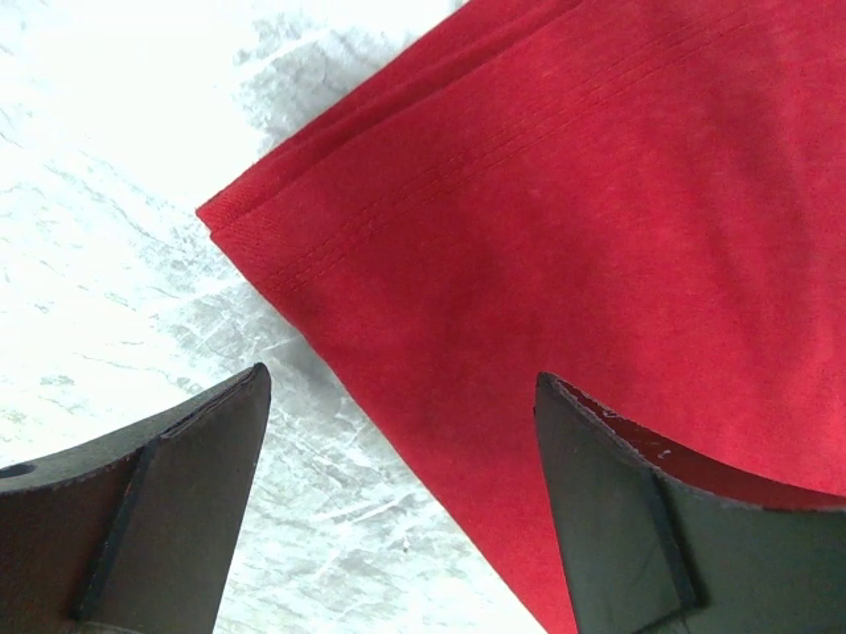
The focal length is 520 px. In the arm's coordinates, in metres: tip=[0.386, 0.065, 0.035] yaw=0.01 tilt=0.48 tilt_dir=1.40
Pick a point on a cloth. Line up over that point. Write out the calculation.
Cloth: at (588, 192)
Where the gripper would land: (397, 350)
Error right in the picture ≈ 0.056 m
Error up in the picture ≈ 0.051 m
Picture right, in the arm's axes = (cos(yaw), sin(yaw)) = (cos(0.01), sin(0.01)) = (1.000, 0.010)
Picture up, in the arm's axes = (-sin(yaw), cos(yaw)) = (-0.010, 1.000)
Move = error right × picture right + error up × picture up = 0.056 × (1.000, 0.010) + 0.051 × (-0.010, 1.000) = (0.055, 0.052) m
Goal = tip + move = (0.386, 0.065) + (0.055, 0.052) = (0.441, 0.117) m
Distance to move = √(0.055² + 0.052²) = 0.076 m
Lined up before the move (within 0.02 m)? 0.076 ≥ 0.02, so no
